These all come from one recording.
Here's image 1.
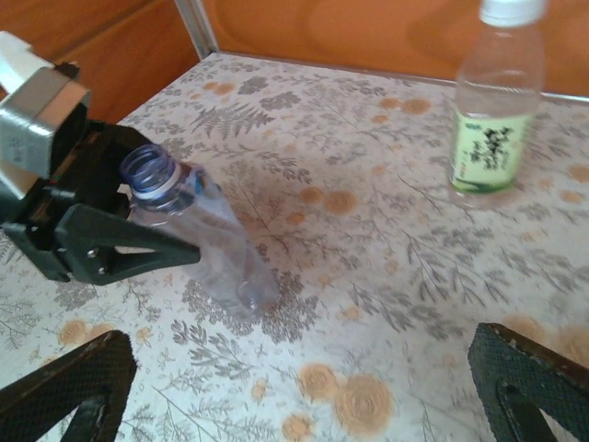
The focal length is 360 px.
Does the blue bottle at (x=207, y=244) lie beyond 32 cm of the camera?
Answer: no
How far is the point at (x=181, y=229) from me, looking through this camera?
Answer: Looks like 22.9 cm.
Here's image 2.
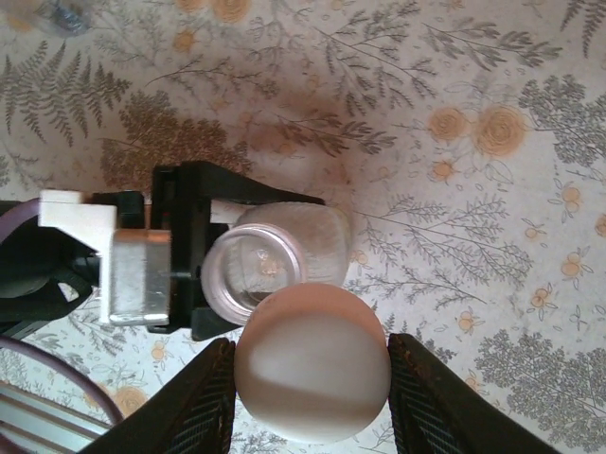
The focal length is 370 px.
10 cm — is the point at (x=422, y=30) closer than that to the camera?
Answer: no
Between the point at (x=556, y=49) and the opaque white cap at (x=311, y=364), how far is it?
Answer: Just about 33.3 cm.
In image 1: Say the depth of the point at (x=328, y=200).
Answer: Somewhere near 43.0 cm.
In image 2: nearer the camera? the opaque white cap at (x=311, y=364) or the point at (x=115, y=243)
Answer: The opaque white cap at (x=311, y=364) is the nearer one.
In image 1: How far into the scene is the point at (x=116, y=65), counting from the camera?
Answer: About 71.4 cm from the camera.
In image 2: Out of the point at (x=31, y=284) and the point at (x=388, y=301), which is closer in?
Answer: The point at (x=31, y=284) is closer.
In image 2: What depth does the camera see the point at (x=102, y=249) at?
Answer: Estimated at 15.6 cm.
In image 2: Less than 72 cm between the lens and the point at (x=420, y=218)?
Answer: yes
